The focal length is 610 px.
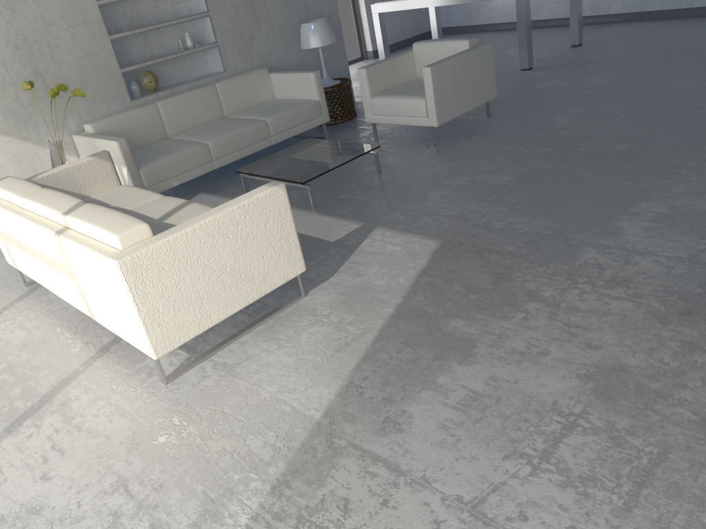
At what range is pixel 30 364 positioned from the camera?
112 inches

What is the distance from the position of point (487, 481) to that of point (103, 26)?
14.6 feet

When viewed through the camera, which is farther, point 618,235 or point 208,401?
point 618,235

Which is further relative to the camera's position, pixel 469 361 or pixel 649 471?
pixel 469 361

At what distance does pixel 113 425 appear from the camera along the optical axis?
91.3 inches

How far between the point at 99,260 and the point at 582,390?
5.85ft

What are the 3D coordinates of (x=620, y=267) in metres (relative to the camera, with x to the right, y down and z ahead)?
(1.15, 0.01, 2.64)

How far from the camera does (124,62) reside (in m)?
5.04

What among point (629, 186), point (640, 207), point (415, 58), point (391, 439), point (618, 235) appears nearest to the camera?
point (391, 439)

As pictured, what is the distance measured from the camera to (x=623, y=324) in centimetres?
228

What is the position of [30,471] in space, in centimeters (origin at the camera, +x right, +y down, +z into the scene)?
(-114, 74, 217)

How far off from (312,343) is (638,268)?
56.0 inches

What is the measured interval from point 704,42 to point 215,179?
16.1ft

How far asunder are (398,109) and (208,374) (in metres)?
2.90

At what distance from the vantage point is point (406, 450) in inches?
75.7

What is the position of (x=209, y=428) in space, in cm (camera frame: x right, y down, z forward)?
(-51, 59, 219)

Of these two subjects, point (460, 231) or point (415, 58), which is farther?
point (415, 58)

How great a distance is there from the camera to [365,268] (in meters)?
3.07

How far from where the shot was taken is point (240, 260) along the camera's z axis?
256 cm

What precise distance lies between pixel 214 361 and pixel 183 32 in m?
3.80

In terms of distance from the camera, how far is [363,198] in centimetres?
395

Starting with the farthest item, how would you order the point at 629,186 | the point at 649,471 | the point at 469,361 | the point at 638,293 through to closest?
the point at 629,186, the point at 638,293, the point at 469,361, the point at 649,471

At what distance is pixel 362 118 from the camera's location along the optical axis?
5847 mm
